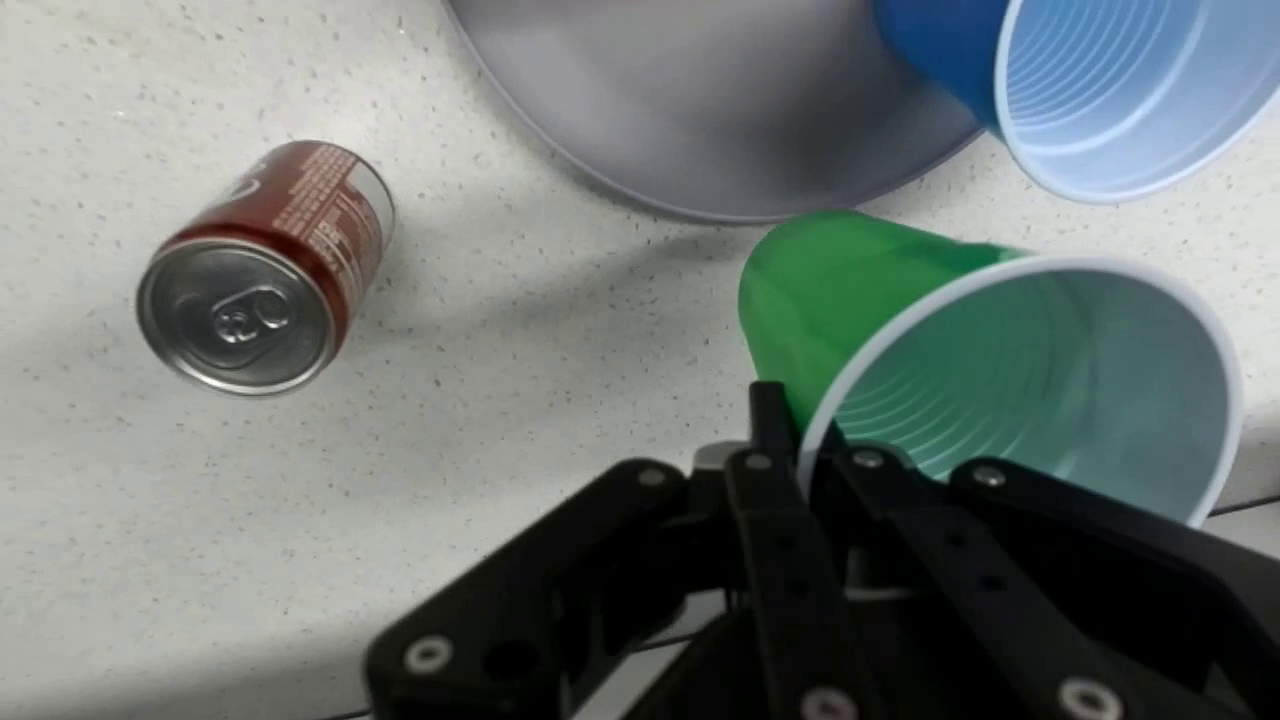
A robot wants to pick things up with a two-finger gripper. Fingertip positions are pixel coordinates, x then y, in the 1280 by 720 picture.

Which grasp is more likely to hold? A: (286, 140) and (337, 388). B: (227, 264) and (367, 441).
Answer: A

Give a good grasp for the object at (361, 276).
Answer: [[155, 201], [377, 341]]

